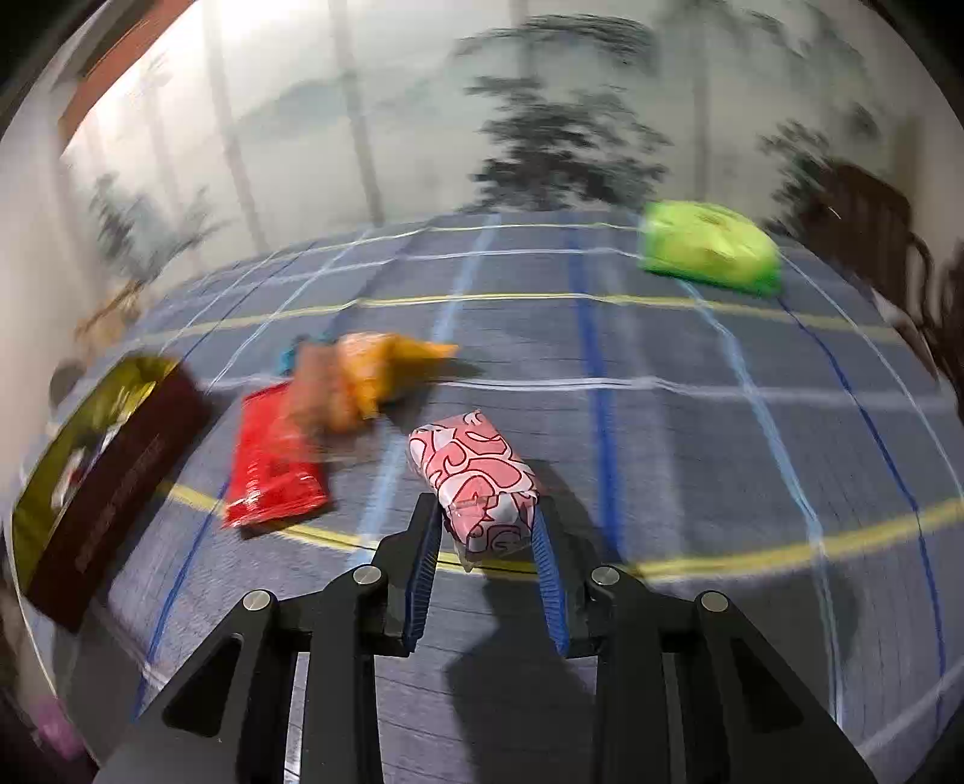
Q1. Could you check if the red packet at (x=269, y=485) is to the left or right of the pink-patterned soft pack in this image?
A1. Left.

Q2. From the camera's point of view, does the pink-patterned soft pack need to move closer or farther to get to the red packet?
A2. Farther.

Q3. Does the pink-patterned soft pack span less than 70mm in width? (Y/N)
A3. Y.

